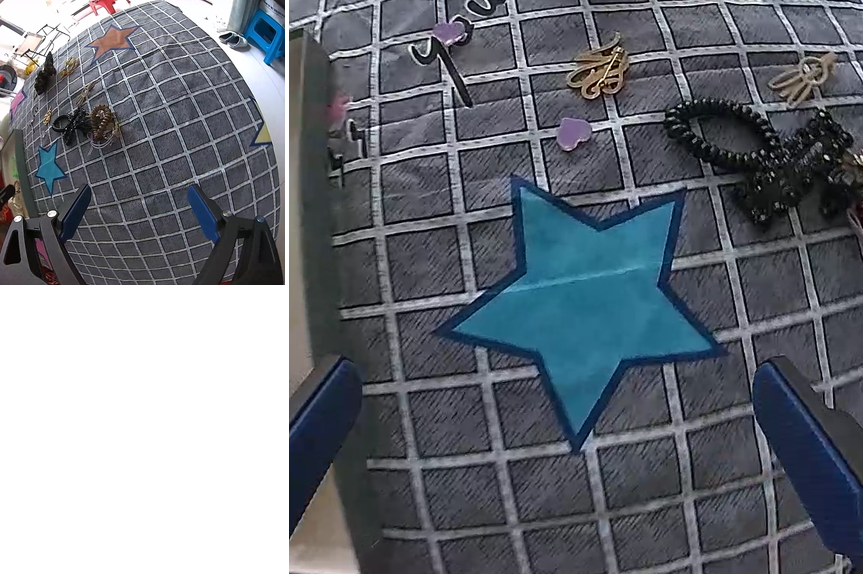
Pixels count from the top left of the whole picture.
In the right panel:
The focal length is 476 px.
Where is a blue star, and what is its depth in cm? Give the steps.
Position in the image: (582, 304)
Endpoints: (534, 363), (682, 192)
Span in the image = √((682 − 534)² + (363 − 192)²) = 226 px
Real span ≈ 11.3 cm
Distance from the camera = focal length × real span / span in the image = 476 × 11.3 / 226 = 23.8 cm
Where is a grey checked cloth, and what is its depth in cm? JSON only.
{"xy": [628, 504], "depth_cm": 20.1}
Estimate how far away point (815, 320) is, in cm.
22.1
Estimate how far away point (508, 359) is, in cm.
22.0
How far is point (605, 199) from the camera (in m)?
0.239
